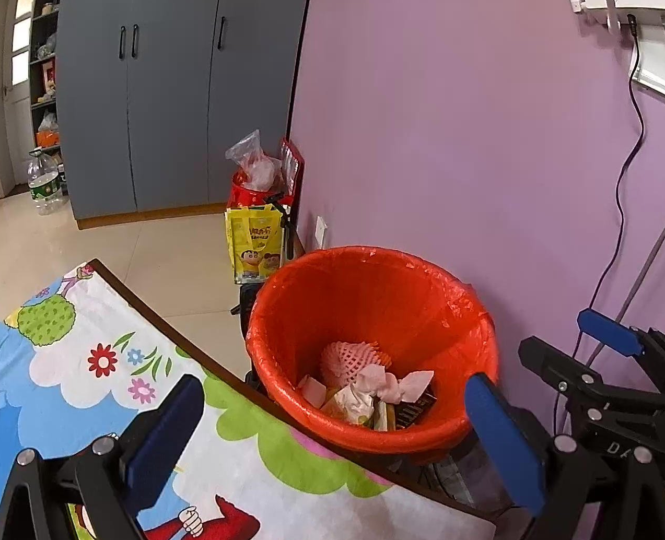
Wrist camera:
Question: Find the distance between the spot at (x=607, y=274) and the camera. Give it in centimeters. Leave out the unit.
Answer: 24.0

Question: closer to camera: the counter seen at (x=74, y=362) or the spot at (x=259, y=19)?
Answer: counter seen at (x=74, y=362)

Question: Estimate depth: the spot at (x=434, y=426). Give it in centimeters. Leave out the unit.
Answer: 23.0

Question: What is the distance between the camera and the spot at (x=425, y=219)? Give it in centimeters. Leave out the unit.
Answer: 55.9

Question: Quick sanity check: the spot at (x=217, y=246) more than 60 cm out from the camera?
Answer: Yes.

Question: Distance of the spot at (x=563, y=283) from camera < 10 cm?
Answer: No.

